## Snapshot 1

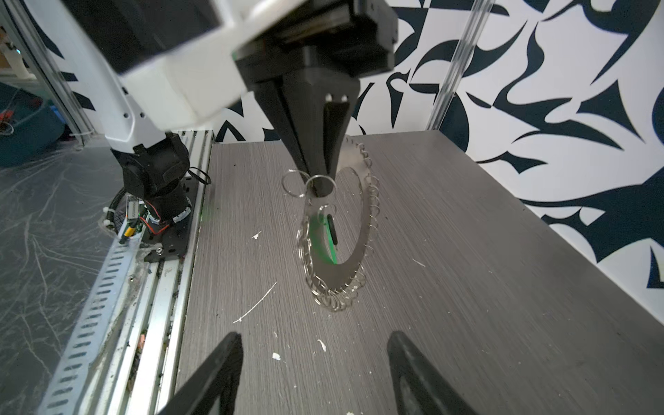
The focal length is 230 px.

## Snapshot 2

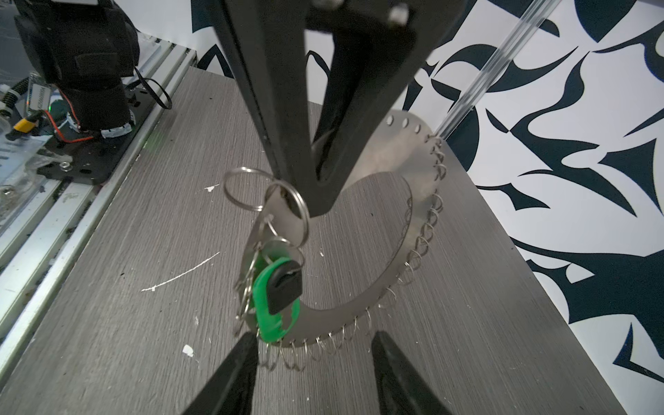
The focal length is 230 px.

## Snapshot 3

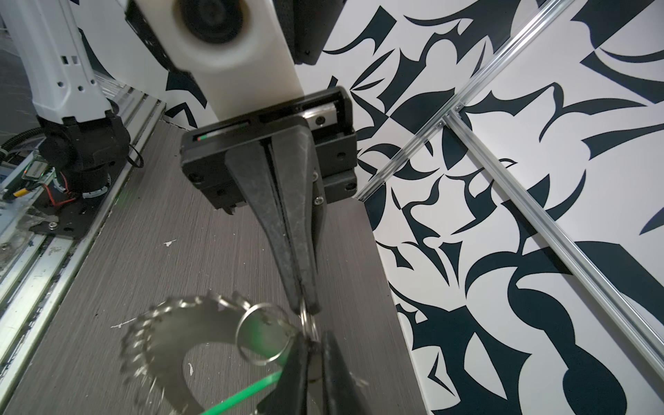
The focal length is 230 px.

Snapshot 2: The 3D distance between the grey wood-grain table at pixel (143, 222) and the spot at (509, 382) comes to 0.492 m.
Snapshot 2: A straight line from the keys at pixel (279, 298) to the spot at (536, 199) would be 0.636 m long.
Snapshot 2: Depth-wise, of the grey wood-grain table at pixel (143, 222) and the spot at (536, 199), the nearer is the grey wood-grain table at pixel (143, 222).
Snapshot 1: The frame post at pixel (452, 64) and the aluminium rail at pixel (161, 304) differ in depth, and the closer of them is the aluminium rail.
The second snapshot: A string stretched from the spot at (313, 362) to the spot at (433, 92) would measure 0.713 m.
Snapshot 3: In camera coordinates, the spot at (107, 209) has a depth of 0.410 m.
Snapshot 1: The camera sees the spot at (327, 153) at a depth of 0.173 m.
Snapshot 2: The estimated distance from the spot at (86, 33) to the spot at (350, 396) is 0.427 m.
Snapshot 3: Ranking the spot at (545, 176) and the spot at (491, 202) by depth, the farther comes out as the spot at (491, 202).
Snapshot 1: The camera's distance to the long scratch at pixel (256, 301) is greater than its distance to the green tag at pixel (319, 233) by 0.164 m.
